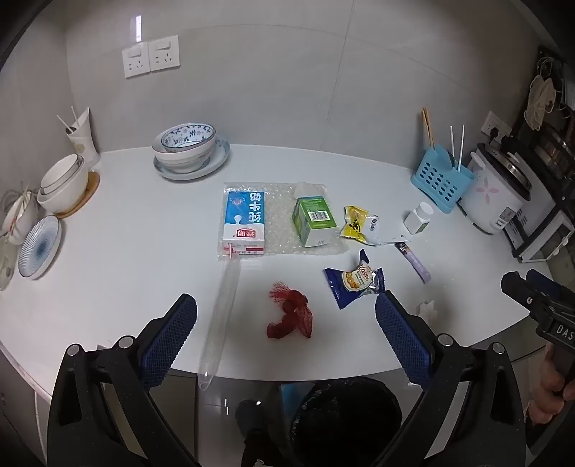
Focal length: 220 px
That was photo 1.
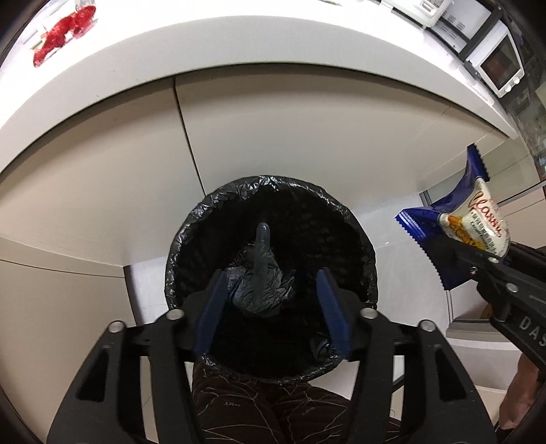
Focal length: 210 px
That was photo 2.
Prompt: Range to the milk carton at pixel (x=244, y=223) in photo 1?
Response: about 13.6 inches

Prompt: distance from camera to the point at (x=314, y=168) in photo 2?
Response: about 13.2 inches

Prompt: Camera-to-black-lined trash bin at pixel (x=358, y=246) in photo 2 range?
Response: about 11.1 inches

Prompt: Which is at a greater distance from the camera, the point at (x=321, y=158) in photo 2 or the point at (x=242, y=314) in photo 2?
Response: the point at (x=242, y=314) in photo 2

